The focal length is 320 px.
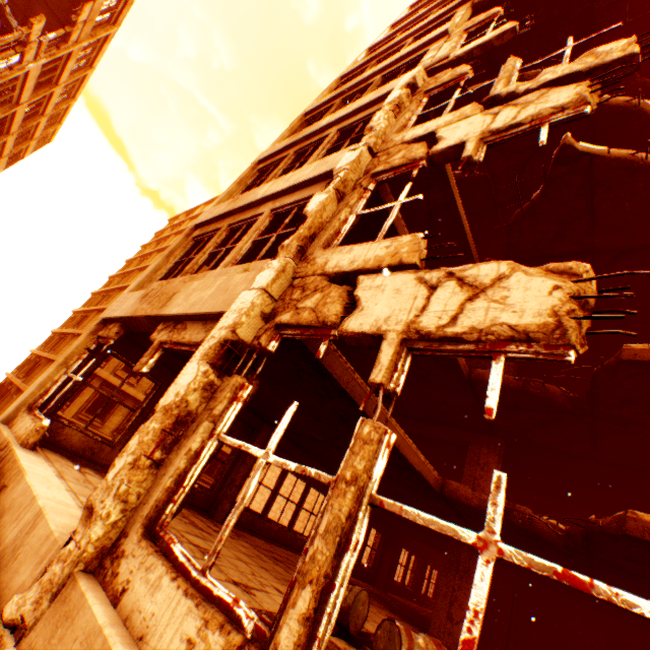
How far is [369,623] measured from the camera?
5.85 metres

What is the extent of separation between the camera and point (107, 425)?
20641 mm

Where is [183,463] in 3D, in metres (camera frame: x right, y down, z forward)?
(-1.10, 1.08, 2.53)

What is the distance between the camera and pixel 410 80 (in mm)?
6023

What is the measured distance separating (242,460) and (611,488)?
36.9 feet

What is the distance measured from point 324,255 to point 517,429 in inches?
362

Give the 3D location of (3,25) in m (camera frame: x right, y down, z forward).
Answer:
(-16.29, -15.16, 16.47)

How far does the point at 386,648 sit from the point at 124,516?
3862 millimetres

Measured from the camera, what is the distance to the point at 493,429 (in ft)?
34.2

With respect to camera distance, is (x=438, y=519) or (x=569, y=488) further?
(x=569, y=488)

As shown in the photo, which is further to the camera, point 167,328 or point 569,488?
point 569,488

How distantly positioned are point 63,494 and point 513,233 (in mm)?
9846

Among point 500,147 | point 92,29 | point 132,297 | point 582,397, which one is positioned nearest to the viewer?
point 132,297

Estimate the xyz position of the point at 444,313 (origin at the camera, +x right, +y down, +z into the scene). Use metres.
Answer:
(0.80, -0.08, 2.18)

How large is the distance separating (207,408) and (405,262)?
2123mm

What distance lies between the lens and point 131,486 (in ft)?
8.03

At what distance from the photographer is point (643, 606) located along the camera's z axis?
104cm

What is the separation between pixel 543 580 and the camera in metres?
10.5

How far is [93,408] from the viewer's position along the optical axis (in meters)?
28.4

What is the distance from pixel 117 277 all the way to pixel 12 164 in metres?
13.7

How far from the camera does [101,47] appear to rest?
21703mm

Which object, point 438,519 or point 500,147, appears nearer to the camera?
point 438,519

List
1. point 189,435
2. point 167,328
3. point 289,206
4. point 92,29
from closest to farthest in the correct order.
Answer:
point 189,435 → point 167,328 → point 289,206 → point 92,29
